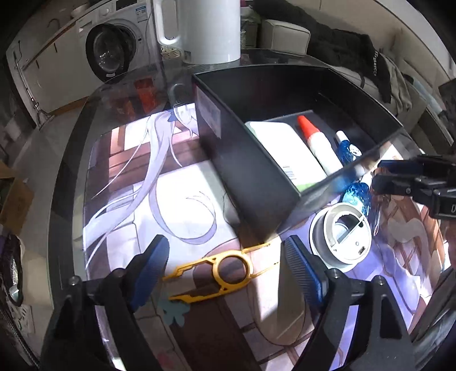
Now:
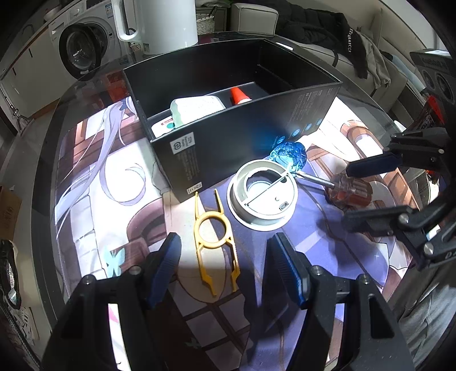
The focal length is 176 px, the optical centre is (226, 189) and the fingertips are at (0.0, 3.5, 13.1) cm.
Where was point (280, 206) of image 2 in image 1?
[359, 250]
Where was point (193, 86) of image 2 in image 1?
[259, 108]
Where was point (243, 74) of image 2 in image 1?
[303, 101]
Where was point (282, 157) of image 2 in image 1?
[353, 197]
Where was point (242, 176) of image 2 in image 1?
[330, 220]
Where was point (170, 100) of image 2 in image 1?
[243, 122]
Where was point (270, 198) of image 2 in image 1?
[351, 243]
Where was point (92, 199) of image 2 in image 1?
[139, 228]
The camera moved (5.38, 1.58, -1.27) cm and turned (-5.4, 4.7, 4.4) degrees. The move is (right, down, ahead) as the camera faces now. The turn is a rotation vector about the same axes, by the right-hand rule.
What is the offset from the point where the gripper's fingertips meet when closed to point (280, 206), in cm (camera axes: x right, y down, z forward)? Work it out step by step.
Same point in image 1: (359, 250)
Lens distortion: too large to triangulate
Estimated depth ≈ 12.1 cm
Right of the camera = (x - centre x) · depth / focal length = (280 - 226) · 12.1 / 176 = 3.7 cm
Down from the camera = (y - centre y) · depth / focal length = (206 - 189) · 12.1 / 176 = 1.2 cm
From the fingertips = (right, down, depth) - fingertips = (3.7, 1.2, 12.1) - (0.0, 3.5, 13.1) = (3.7, -2.3, -1.0) cm
Between the fingers? no
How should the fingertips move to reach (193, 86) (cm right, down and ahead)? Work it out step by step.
Same point in image 1: (259, 108)
Lens distortion: too large to triangulate
Estimated depth ≈ 17.4 cm
Right of the camera ≈ -3.9 cm
Down from the camera ≈ -11.8 cm
From the fingertips = (right, down, depth) - fingertips = (-3.9, -11.8, 17.4) - (0.0, 3.5, 13.1) = (-3.9, -15.3, 4.3) cm
Between the fingers? no
